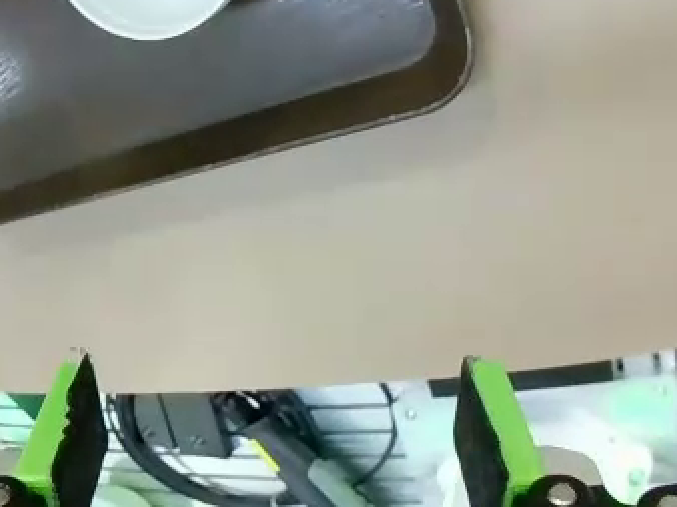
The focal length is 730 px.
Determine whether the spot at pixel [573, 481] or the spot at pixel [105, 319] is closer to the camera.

the spot at pixel [573, 481]

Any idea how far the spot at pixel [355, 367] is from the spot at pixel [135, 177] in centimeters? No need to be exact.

about 17 centimetres

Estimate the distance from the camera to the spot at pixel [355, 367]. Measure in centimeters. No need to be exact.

about 44 centimetres

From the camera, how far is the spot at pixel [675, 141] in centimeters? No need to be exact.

about 32 centimetres

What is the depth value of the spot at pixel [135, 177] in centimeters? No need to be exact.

about 40 centimetres

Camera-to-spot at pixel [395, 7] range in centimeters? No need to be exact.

about 33 centimetres

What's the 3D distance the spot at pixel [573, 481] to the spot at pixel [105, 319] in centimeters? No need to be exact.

about 44 centimetres

